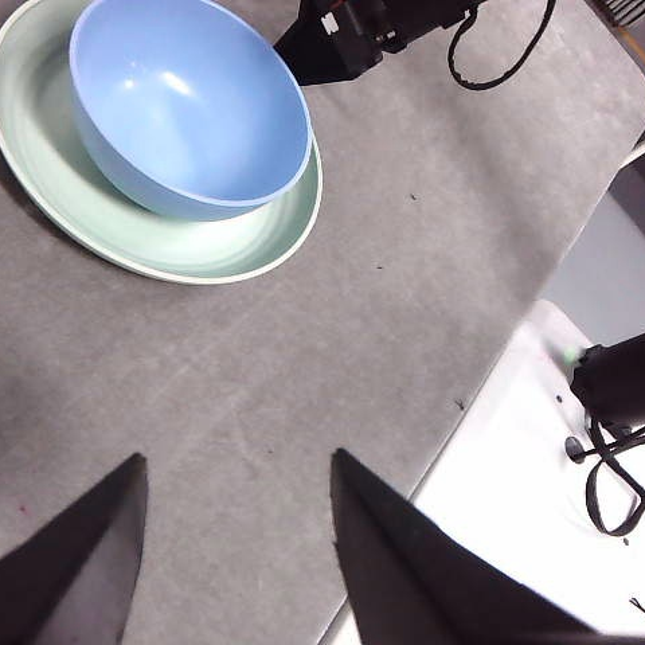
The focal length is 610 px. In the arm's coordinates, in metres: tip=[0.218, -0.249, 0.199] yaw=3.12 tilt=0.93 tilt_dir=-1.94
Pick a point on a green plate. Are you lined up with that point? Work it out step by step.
Green plate: at (30, 108)
Spot straight below the gripper: (78, 571)
Gap right in the picture ≈ -0.058 m
Gap up in the picture ≈ 0.228 m
Picture right, in the arm's axes = (cos(yaw), sin(yaw)) = (cos(3.12), sin(3.12)) = (-1.000, 0.022)
Picture up, in the arm's axes = (-sin(yaw), cos(yaw)) = (-0.022, -1.000)
Move = gap right × picture right + gap up × picture up = -0.058 × (-1.000, 0.022) + 0.228 × (-0.022, -1.000) = (0.053, -0.229) m
New position = tip + move = (0.218, -0.249) + (0.053, -0.229) = (0.271, -0.478) m
Length of the move = √(0.053² + (-0.229)²) = 0.235 m
Lined up (within 0.02 m)? 0.235 ≥ 0.02, so no
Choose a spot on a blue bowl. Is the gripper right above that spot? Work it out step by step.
Blue bowl: at (194, 114)
Spot straight below the gripper: (78, 571)
Gap right in the picture ≈ 0.036 m
Gap up in the picture ≈ 0.269 m
Picture right, in the arm's axes = (cos(yaw), sin(yaw)) = (cos(3.12), sin(3.12)) = (-1.000, 0.022)
Picture up, in the arm's axes = (-sin(yaw), cos(yaw)) = (-0.022, -1.000)
Move = gap right × picture right + gap up × picture up = 0.036 × (-1.000, 0.022) + 0.269 × (-0.022, -1.000) = (-0.042, -0.268) m
New position = tip + move = (0.218, -0.249) + (-0.042, -0.268) = (0.176, -0.517) m
Length of the move = √((-0.042)² + (-0.268)²) = 0.271 m
Lined up (within 0.02 m)? 0.271 ≥ 0.02, so no
